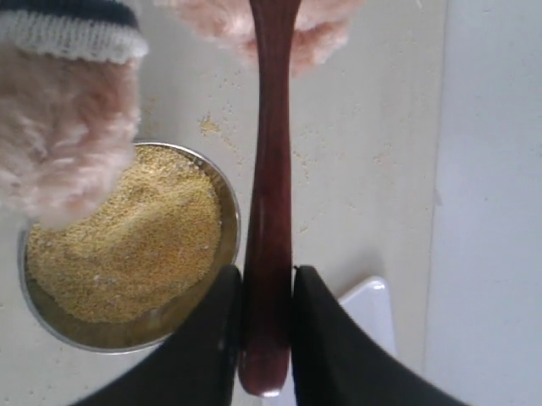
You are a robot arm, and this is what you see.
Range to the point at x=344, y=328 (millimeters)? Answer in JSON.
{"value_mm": 84}
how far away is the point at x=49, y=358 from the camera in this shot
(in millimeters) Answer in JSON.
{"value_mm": 306}
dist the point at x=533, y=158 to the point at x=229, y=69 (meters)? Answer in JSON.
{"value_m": 0.334}
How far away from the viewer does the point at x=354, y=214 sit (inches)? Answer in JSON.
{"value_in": 18.4}
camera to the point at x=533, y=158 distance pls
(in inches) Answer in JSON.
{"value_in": 17.5}
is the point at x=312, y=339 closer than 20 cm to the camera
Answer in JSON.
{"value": true}
